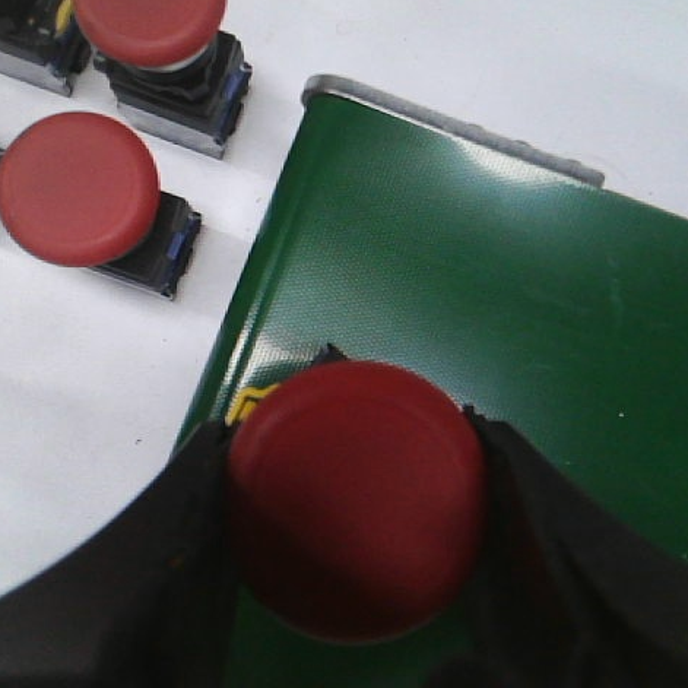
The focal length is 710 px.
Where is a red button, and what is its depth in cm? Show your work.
Location: (76, 184)
Opposite edges: (77, 113), (77, 265)
Span in pixels = 265 - 113 = 152 px
True span ≈ 3.7 cm
Distance from the camera = focal length × true span / span in pixels = 710 × 3.7 / 152 = 17.3 cm
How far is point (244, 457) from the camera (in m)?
0.106
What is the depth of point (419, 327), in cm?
17.9
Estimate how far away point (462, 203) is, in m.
0.183
